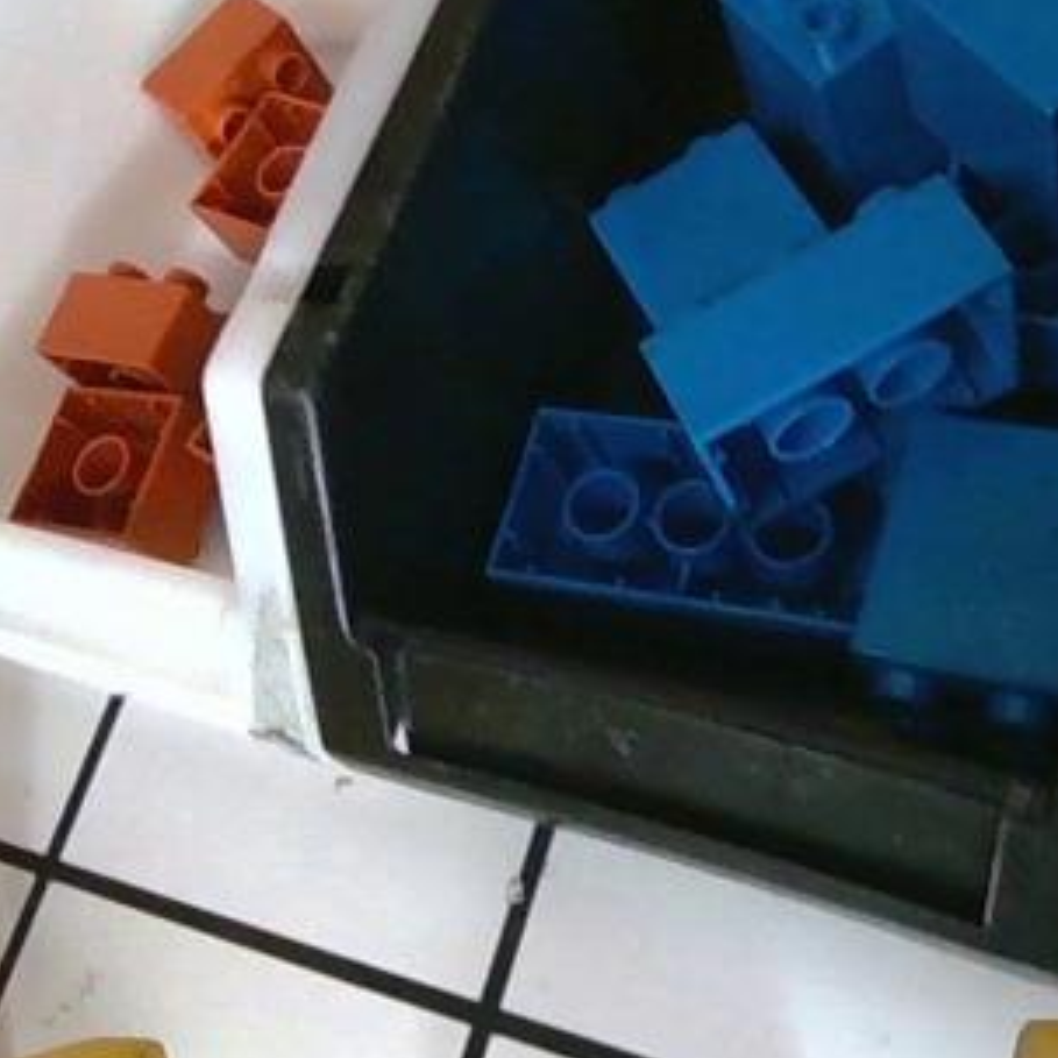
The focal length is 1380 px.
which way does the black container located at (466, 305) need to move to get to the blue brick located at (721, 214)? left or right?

Right.

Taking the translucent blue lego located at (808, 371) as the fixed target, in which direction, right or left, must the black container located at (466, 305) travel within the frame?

Right.

